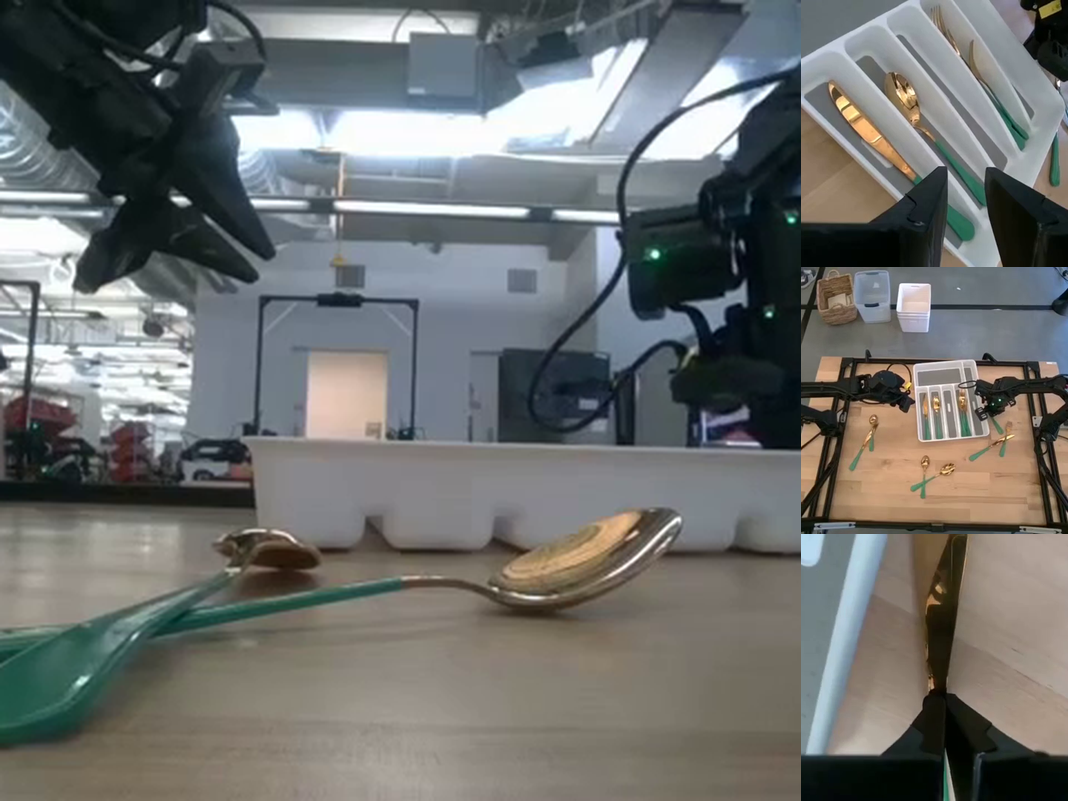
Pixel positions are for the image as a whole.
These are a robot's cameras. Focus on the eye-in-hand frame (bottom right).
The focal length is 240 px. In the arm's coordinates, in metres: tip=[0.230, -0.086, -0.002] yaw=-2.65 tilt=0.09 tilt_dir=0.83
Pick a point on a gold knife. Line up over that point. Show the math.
Gold knife: at (943, 615)
Where the gripper would land: (945, 699)
Gap right in the image ≈ -0.002 m
Gap up in the image ≈ 0.041 m
Image right, in the arm's axes = (cos(yaw), sin(yaw)) = (cos(-2.65), sin(-2.65)) = (-0.882, -0.472)
Image up, in the arm's axes = (-sin(yaw), cos(yaw)) = (0.472, -0.882)
Move = gap right × image right + gap up × image up = -0.002 × (-0.882, -0.472) + 0.041 × (0.472, -0.882) = (0.021, -0.035) m
Target = tip + move = (0.230, -0.086) + (0.021, -0.035) = (0.251, -0.121) m
Distance to move = √(0.021² + (-0.035)²) = 0.041 m
Lined up before the move (within 0.02 m)? 0.041 ≥ 0.02, so no
